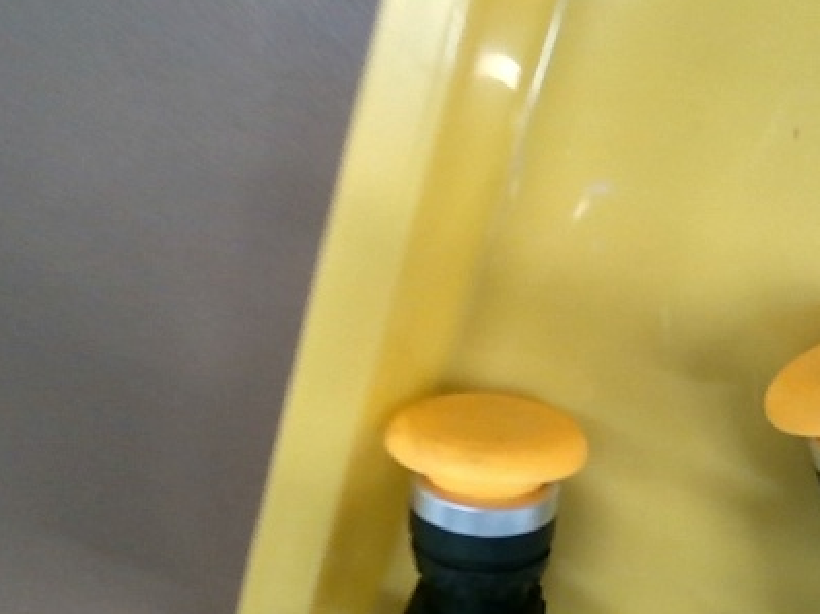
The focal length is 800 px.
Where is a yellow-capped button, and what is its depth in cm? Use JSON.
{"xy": [491, 448], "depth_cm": 14.8}
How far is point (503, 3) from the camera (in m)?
0.137
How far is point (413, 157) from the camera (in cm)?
13.5
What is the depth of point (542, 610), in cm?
17.0
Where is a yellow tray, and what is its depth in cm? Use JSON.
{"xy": [678, 139], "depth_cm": 15.5}
